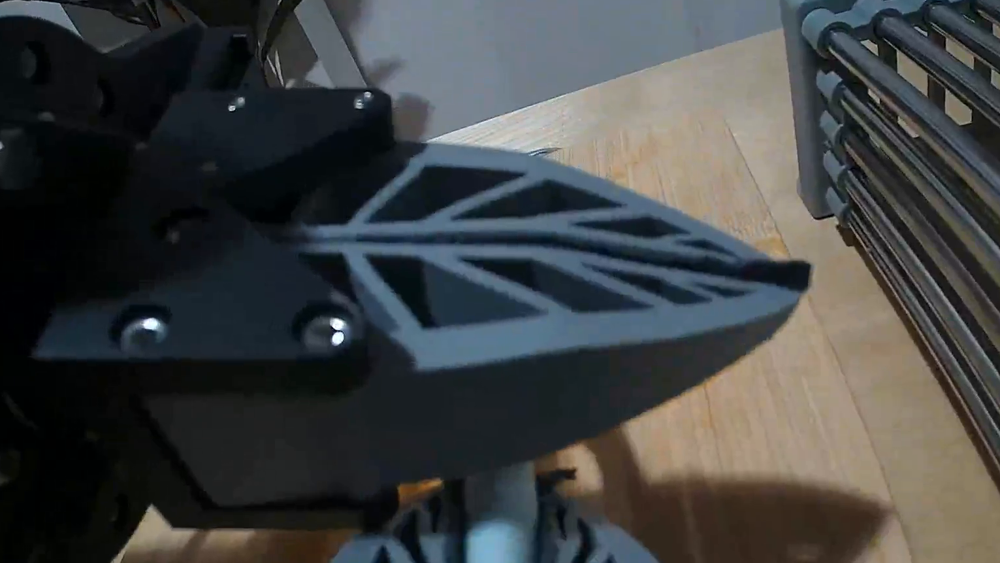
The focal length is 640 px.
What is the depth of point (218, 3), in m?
1.161
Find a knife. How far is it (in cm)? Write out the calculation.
Pixel: (494, 562)
Opposite edges: (463, 560), (536, 560)
Span in the image = 536 - 463 = 73 px
Physical span ≈ 1.0 cm
Distance from the camera = focal length · physical span / span in the image = 640 · 1.0 / 73 = 8.8 cm
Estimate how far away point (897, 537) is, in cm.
13.8
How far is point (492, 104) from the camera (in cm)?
160.1
